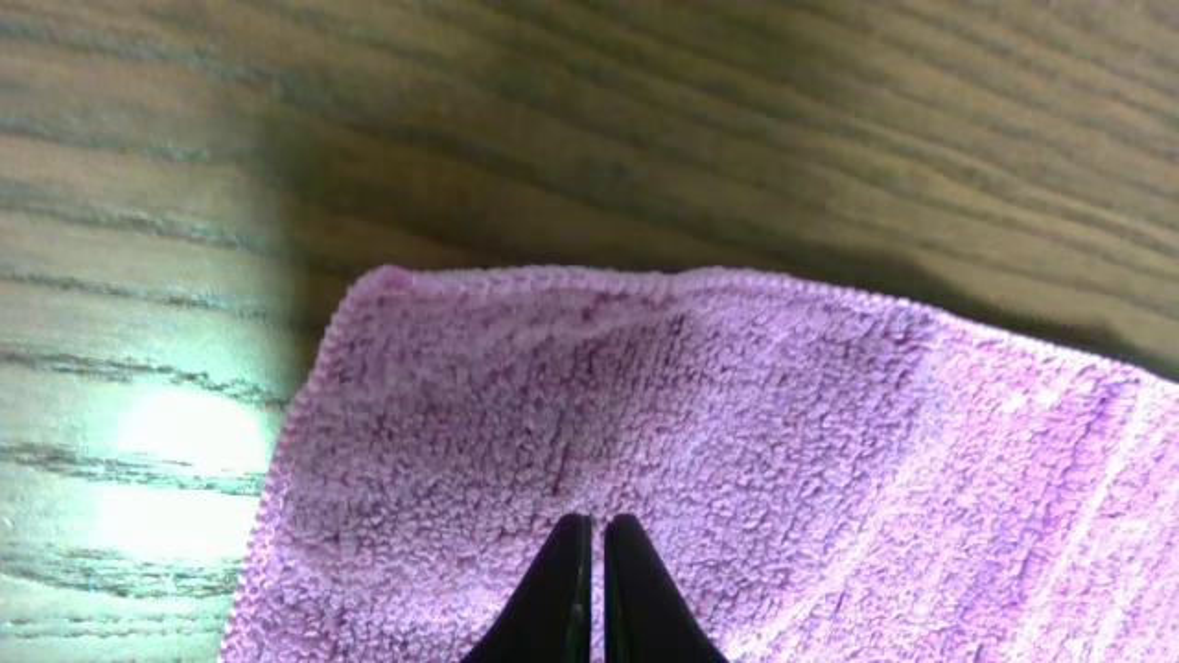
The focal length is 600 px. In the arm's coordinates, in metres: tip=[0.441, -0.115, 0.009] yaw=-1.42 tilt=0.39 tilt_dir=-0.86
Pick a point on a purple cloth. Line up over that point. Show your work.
Purple cloth: at (890, 468)
Where the gripper would land: (561, 497)
Error right in the picture ≈ 0.073 m
Error up in the picture ≈ -0.004 m
Picture right, in the arm's axes = (cos(yaw), sin(yaw)) = (cos(-1.42), sin(-1.42)) = (0.150, -0.989)
Picture up, in the arm's axes = (-sin(yaw), cos(yaw)) = (0.989, 0.150)
Move = error right · picture right + error up · picture up = 0.073 · (0.150, -0.989) + (-0.004) · (0.989, 0.150) = (0.007, -0.073) m
New position = tip + move = (0.441, -0.115) + (0.007, -0.073) = (0.448, -0.188) m
Distance to move = √(0.007² + (-0.073)²) = 0.073 m
Lined up already (within 0.02 m)? 0.073 ≥ 0.02, so no
